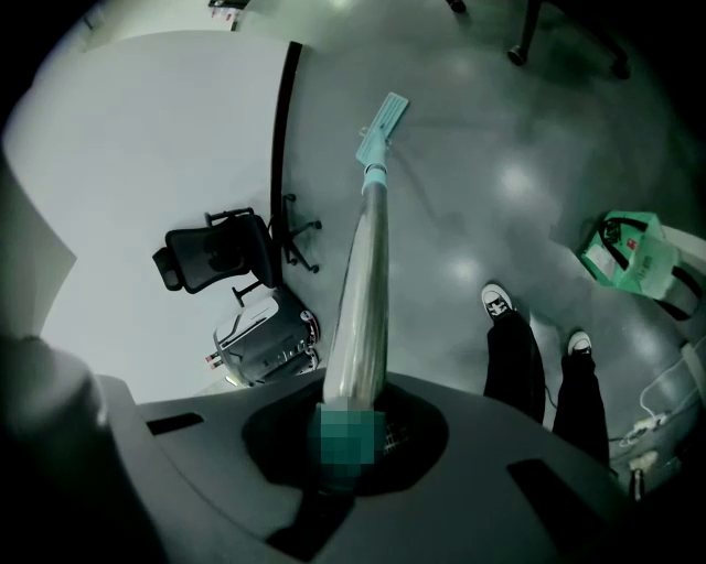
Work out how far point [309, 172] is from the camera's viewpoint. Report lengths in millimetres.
1016 millimetres.
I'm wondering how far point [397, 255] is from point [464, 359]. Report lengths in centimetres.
69.4 centimetres.
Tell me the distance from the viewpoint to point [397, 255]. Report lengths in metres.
0.839 metres.
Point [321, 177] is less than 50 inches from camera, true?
Yes.
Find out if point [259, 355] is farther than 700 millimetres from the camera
Yes.
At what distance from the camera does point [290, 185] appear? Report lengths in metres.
1.207 metres.
